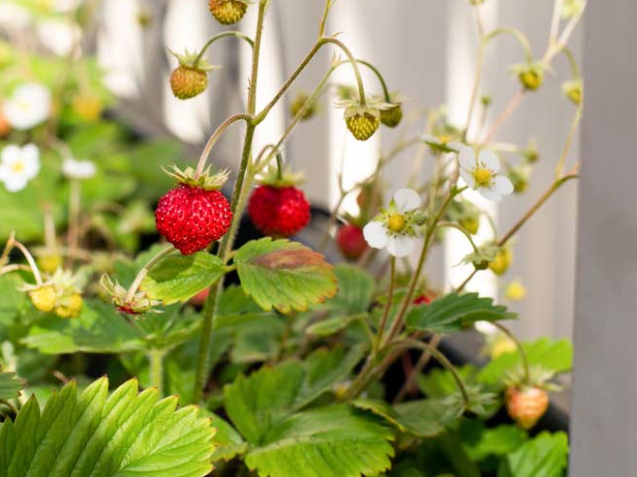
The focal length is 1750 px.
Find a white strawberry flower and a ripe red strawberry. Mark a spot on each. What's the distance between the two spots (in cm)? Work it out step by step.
White strawberry flower: pixel (397, 224), depth ≈ 38.4 cm
Ripe red strawberry: pixel (194, 211), depth ≈ 34.8 cm
Gap across the image ≈ 4.5 cm
Depth gap = 38.4 - 34.8 = 3.6 cm
Distance = √(gap across the image² + depth gap²) = √(4.5² + 3.6²) = 5.8 cm
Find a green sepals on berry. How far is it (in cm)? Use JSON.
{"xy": [197, 178], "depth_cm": 35.4}
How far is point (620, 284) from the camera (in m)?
0.331
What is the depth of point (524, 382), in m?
0.423
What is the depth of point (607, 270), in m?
0.334
